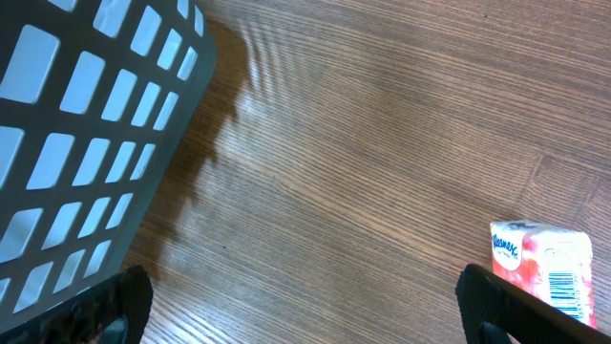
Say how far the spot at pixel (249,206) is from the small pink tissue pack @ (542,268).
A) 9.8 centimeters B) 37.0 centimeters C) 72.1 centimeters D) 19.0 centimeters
D)

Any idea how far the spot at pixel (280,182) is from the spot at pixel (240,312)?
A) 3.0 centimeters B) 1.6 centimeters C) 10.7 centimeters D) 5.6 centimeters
C)

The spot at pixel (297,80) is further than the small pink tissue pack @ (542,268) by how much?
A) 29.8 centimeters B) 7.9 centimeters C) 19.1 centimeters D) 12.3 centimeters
B)

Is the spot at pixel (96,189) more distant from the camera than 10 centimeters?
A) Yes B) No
A)

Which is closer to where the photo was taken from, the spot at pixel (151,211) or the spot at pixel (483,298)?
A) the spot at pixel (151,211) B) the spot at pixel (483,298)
B)

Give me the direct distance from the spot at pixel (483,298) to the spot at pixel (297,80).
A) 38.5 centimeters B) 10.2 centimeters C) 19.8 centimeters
C)

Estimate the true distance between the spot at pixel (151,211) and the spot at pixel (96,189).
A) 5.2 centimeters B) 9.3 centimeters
B)

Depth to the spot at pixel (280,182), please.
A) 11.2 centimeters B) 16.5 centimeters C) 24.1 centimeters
C)

